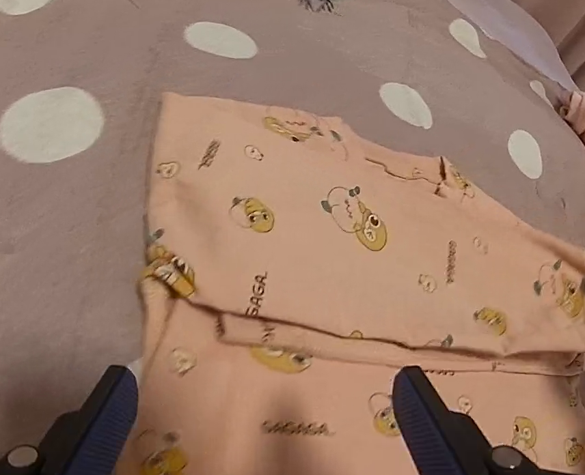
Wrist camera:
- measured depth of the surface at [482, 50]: 50 centimetres
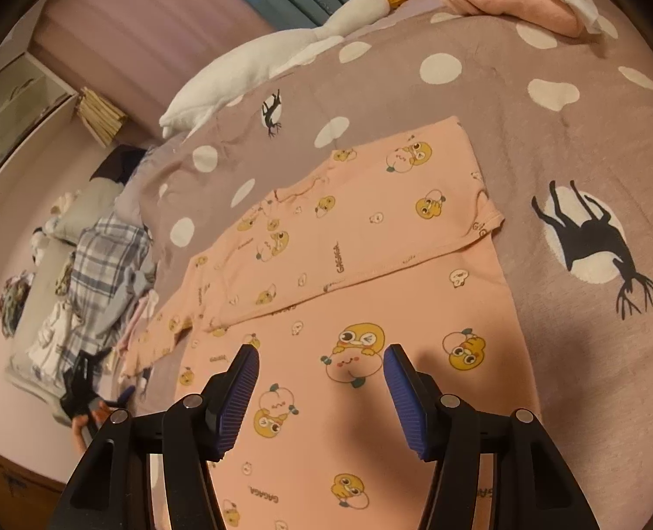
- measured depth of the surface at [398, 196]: 22 centimetres
